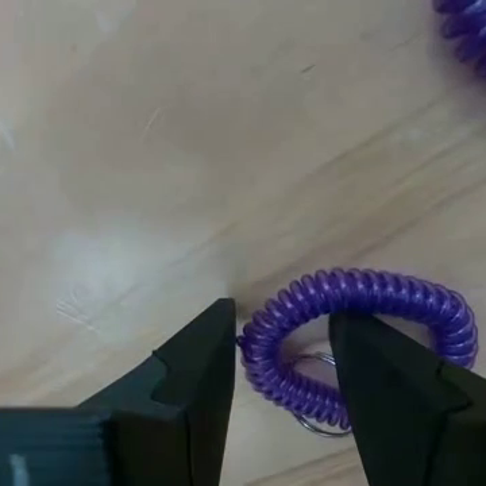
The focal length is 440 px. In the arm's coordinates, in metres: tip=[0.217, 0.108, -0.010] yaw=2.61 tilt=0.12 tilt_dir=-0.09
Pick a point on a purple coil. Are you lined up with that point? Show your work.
Purple coil: pixel (362, 289)
Going straight down, the gripper lands at: (295, 323)
Offset right in the image ≈ 0.014 m
Offset up in the image ≈ 0.016 m
Image right, in the arm's axes = (cos(yaw), sin(yaw)) = (cos(2.61), sin(2.61)) = (-0.862, 0.507)
Image up, in the arm's axes = (-sin(yaw), cos(yaw)) = (-0.507, -0.862)
Move = offset right · image right + offset up · image up = 0.014 · (-0.862, 0.507) + 0.016 · (-0.507, -0.862) = (-0.020, -0.007) m
Goal = tip + move = (0.217, 0.108) + (-0.020, -0.007) = (0.197, 0.101) m
Length of the move = √((-0.020)² + (-0.007)²) = 0.021 m
Lined up (within 0.02 m)? 0.021 ≥ 0.02, so no
